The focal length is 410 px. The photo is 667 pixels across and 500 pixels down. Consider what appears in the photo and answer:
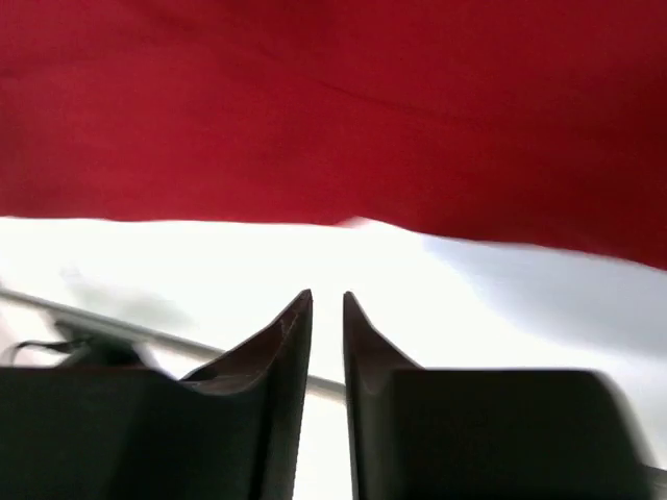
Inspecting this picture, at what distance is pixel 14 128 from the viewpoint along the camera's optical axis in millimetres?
302

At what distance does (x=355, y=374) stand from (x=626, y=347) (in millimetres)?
145

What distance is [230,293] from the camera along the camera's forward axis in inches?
11.27

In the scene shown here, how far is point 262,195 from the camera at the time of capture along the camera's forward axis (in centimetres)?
21.5

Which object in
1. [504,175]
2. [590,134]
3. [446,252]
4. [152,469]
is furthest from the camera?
[446,252]

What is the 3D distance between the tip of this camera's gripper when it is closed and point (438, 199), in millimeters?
62

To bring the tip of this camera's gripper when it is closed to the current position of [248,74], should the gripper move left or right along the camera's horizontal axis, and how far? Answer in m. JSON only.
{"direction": "left", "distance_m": 0.035}

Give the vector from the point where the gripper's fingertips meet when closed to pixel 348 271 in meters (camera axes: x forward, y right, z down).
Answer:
(0.068, 0.009, -0.006)

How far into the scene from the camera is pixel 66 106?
0.26 meters

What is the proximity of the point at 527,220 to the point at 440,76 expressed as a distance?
6.3cm

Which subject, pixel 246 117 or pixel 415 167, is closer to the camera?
pixel 415 167

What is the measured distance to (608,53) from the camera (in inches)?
4.48

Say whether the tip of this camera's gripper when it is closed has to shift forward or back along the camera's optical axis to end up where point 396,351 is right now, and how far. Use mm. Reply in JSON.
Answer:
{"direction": "back", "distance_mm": 57}

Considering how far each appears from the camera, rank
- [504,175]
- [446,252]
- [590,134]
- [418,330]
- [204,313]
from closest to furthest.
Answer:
1. [590,134]
2. [504,175]
3. [446,252]
4. [418,330]
5. [204,313]

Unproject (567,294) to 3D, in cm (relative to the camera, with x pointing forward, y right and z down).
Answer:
(16.4, 9.1, 1.9)

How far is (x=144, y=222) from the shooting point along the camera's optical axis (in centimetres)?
29.0

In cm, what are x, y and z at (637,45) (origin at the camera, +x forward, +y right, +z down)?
(11.0, 8.0, -5.5)

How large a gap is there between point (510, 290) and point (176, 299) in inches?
10.25

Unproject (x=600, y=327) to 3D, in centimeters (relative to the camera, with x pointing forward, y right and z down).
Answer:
(16.5, 10.5, 3.3)

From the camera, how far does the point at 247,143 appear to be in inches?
7.83

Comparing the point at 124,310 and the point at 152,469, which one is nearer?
the point at 152,469

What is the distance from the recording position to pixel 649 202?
5.18 inches

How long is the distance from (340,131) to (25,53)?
213 millimetres

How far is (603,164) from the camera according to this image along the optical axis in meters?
0.13

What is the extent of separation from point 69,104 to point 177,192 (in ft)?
0.29

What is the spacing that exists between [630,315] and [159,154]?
9.64 inches

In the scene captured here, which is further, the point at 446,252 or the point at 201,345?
the point at 201,345
